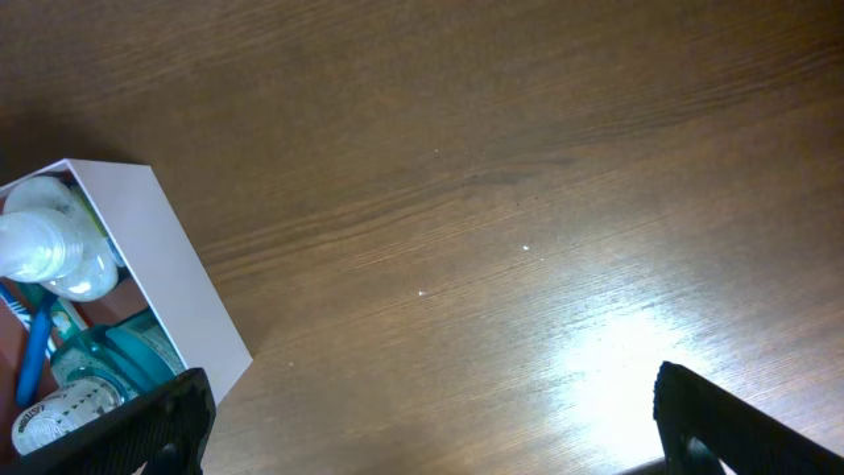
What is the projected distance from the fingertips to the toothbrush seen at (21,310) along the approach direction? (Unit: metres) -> about 0.217 m
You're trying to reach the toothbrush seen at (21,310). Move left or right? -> left
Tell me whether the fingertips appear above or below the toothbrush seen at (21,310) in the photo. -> below
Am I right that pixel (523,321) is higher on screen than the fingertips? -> yes
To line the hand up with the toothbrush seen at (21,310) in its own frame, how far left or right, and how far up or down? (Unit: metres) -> 0.327 m to the left; 0.129 m down
